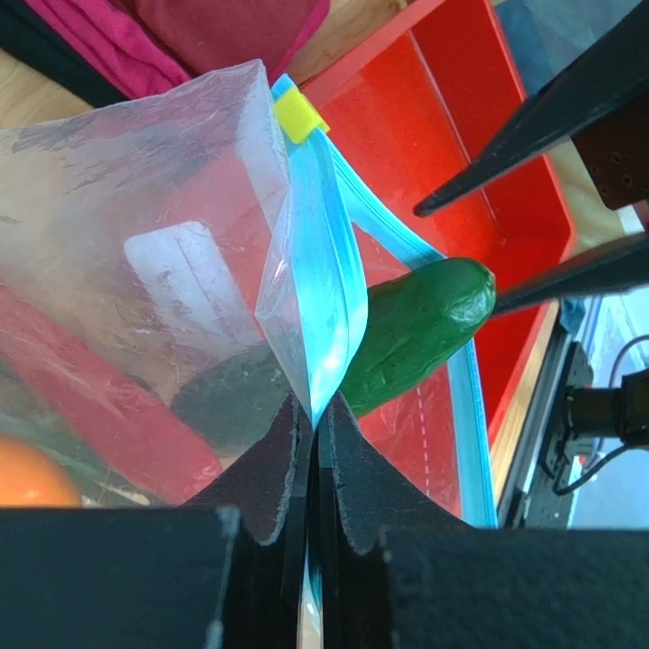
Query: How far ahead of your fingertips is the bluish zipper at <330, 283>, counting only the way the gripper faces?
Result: 0.6 inches
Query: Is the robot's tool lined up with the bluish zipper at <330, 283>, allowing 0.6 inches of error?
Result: no
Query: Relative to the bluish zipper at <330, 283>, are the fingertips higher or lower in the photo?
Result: lower
